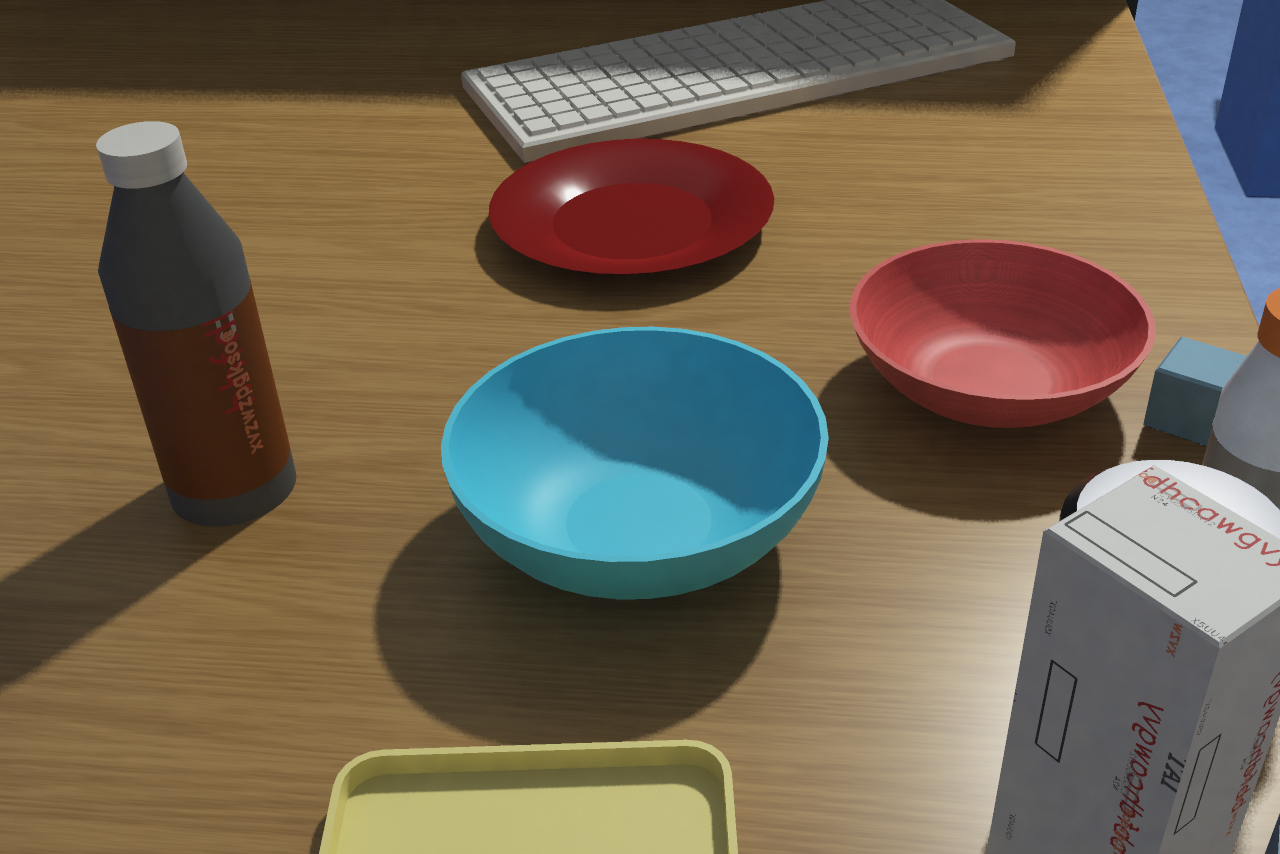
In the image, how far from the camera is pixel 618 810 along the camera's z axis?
18.44 inches

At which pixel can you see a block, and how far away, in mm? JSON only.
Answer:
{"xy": [1189, 389], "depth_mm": 606}

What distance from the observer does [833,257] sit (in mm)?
760

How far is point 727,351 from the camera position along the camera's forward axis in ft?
1.995

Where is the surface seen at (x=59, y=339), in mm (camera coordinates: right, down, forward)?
(-301, -45, 724)

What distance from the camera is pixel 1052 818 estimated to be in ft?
1.097

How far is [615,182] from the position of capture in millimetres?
831

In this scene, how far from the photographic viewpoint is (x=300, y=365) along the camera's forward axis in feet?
2.284

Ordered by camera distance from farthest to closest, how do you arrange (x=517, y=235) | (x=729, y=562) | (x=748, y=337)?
(x=517, y=235) > (x=748, y=337) > (x=729, y=562)

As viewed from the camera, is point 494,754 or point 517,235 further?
point 517,235

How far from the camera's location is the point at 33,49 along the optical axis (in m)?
1.053

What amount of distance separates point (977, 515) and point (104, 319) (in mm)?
460

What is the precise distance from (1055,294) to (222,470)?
1.302 feet

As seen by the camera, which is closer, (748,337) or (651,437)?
(651,437)

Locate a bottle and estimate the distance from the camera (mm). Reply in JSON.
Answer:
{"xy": [190, 334], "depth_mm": 542}

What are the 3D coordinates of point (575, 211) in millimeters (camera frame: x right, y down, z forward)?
(-37, -124, 805)

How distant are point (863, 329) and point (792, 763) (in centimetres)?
23.4

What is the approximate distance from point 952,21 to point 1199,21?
2720 mm

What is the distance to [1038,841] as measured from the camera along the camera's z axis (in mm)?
343
